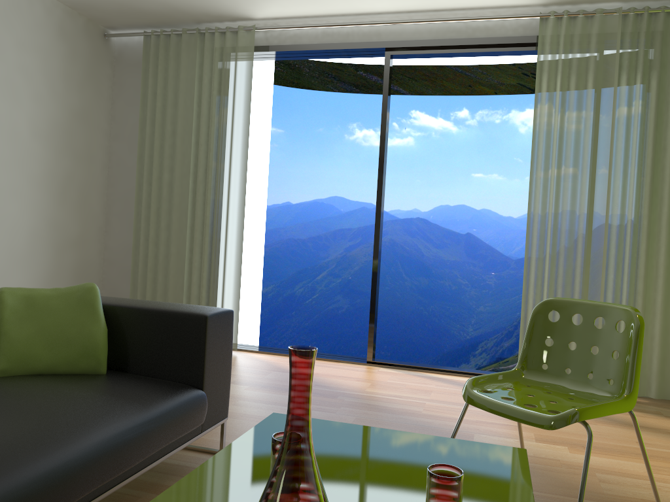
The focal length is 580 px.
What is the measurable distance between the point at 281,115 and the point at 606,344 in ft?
29.3

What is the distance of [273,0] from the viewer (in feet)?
13.6

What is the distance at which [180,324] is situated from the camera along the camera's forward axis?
2.27m

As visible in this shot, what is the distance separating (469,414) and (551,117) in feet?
6.96

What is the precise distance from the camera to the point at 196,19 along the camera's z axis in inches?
182

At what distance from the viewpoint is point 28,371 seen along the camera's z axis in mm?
2103

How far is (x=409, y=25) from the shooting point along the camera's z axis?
14.4 ft

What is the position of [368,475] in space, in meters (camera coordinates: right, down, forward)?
(0.08, 0.56, 1.46)

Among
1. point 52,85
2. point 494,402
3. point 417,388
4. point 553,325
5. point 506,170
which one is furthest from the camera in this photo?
point 506,170

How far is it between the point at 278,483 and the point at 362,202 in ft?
32.1

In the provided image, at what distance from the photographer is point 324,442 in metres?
1.68

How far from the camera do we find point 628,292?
12.6 feet

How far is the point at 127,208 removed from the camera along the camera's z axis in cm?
503

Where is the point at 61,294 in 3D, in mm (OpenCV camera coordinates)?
(-1072, 170, 2272)

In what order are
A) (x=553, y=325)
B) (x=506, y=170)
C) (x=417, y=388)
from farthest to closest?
(x=506, y=170), (x=417, y=388), (x=553, y=325)

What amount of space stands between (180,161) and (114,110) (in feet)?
2.92

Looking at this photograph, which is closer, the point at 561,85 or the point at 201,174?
the point at 561,85

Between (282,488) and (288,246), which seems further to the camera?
(288,246)

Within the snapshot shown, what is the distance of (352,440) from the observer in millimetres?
1706

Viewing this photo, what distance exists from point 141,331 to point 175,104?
2952 millimetres

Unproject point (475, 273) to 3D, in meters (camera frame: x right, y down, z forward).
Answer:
(2.49, 0.40, 10.27)

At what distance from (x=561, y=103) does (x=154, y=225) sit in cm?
326

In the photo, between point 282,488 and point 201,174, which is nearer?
point 282,488
